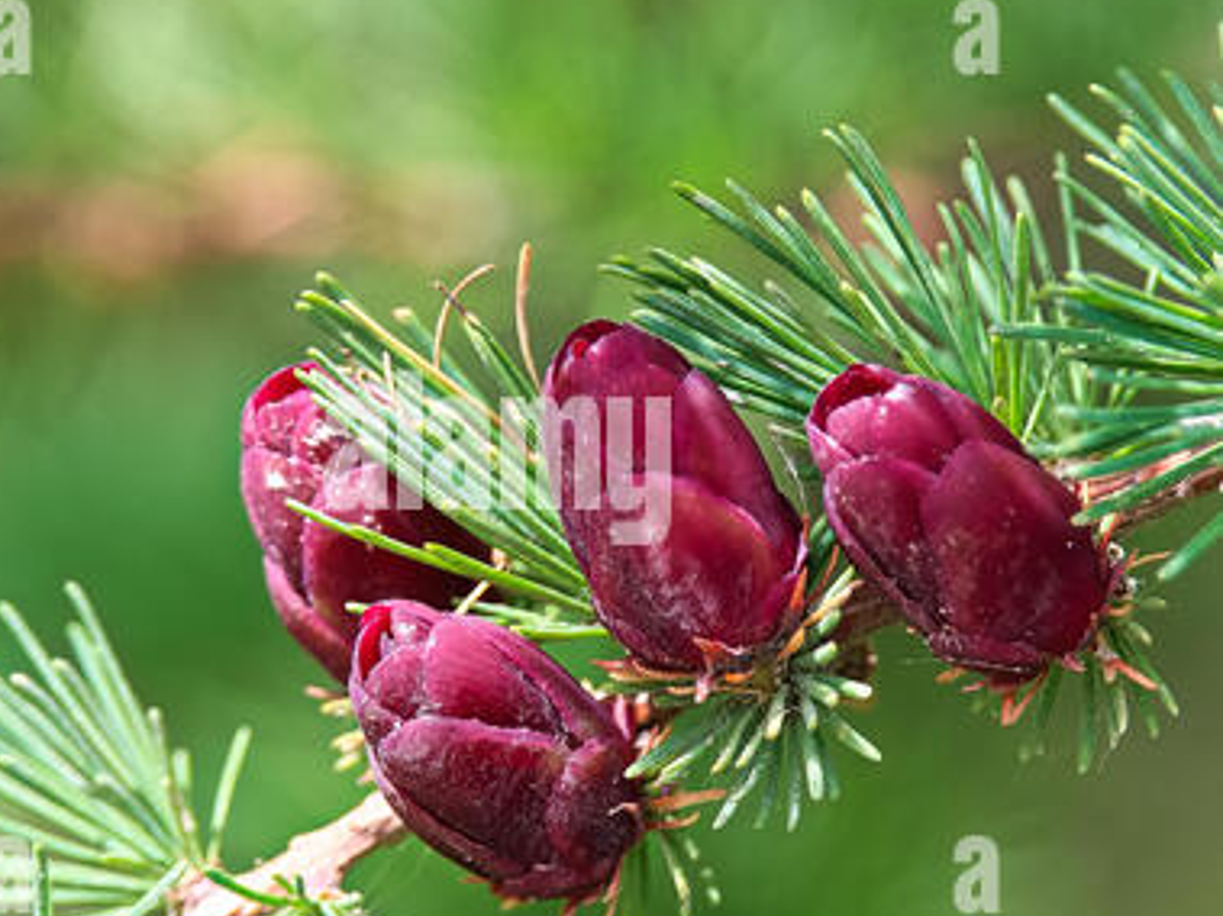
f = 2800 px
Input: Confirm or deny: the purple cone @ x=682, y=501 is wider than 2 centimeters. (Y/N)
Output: N.
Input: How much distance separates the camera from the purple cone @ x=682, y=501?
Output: Approx. 11.6 centimeters.
